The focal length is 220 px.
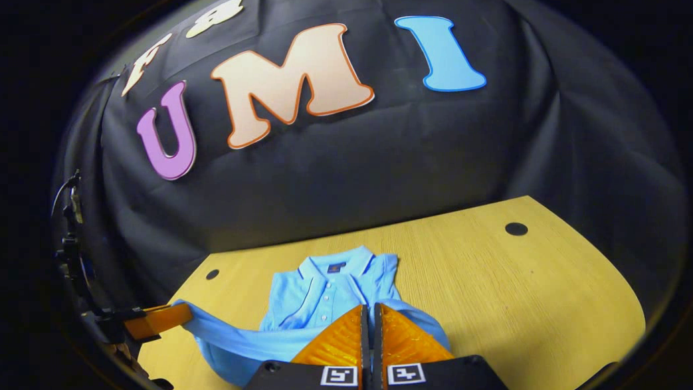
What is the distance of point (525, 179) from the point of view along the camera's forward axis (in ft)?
1.532

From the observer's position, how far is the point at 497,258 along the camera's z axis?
298mm

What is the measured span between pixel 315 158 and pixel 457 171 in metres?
0.339

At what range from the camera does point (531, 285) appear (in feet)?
0.682

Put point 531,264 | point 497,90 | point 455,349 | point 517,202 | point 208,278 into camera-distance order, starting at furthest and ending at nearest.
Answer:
point 208,278 > point 517,202 > point 497,90 > point 531,264 > point 455,349

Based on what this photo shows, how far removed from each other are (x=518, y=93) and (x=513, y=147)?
0.184 meters

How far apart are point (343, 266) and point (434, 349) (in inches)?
14.31

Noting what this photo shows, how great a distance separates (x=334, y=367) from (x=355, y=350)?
0.070 ft

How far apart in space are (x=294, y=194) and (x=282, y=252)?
0.614 feet

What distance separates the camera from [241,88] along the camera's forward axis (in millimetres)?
398

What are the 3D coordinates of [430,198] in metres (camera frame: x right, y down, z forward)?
(0.210, 0.007, 0.500)

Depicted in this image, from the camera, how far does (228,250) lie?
1.995 feet

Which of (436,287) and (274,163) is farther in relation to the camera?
(274,163)

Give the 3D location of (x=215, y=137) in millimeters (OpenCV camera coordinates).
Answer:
(-328, -168, 438)

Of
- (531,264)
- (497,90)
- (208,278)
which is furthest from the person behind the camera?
(208,278)

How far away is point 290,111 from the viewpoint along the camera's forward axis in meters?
0.423

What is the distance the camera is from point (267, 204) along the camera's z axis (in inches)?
20.52

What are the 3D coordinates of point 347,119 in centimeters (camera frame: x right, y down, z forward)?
(-0.2, -18.4, 43.2)

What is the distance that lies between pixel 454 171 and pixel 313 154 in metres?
0.335

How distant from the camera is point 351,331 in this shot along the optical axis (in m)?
0.093

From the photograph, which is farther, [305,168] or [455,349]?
[305,168]

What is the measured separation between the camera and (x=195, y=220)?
528 millimetres

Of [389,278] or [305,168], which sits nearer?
[389,278]
